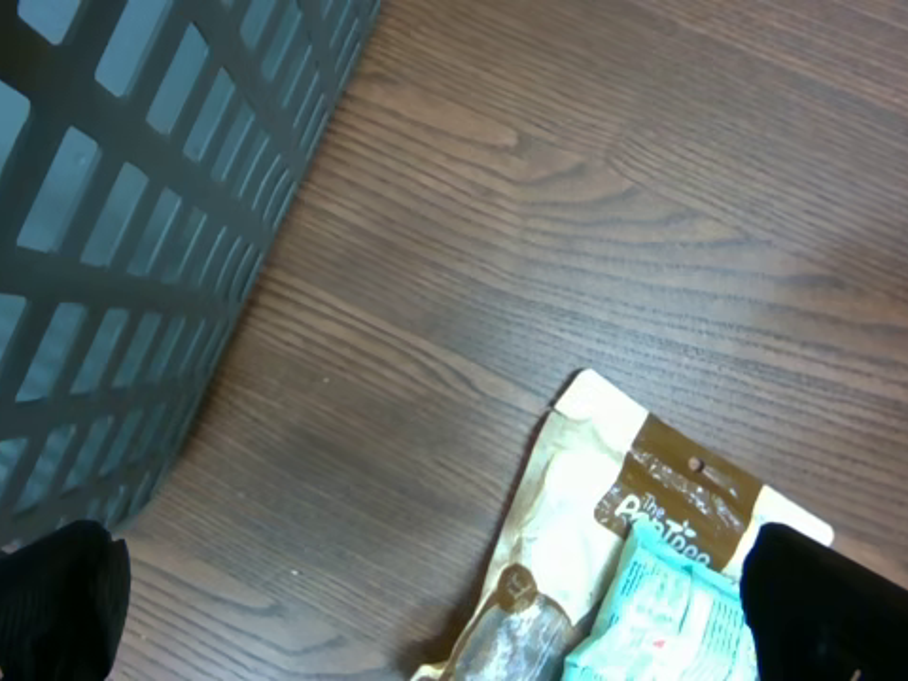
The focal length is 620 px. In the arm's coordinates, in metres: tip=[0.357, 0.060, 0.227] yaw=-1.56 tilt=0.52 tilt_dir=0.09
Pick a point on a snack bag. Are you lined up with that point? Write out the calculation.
Snack bag: pixel (619, 473)
Where the gripper would land: (432, 431)
Gap right in the picture ≈ 0.096 m
Gap up in the picture ≈ -0.019 m
Picture right, in the arm's axes = (cos(yaw), sin(yaw)) = (cos(-1.56), sin(-1.56)) = (0.011, -1.000)
Picture up, in the arm's axes = (-sin(yaw), cos(yaw)) = (1.000, 0.011)
Move = gap right * picture right + gap up * picture up = 0.096 * (0.011, -1.000) + (-0.019) * (1.000, 0.011) = (-0.018, -0.096) m
New position = tip + move = (0.357, 0.060) + (-0.018, -0.096) = (0.339, -0.036) m
Distance to move = sqrt((-0.018)^2 + (-0.096)^2) = 0.098 m
Lined up (within 0.02 m)? 0.098 >= 0.02, so no
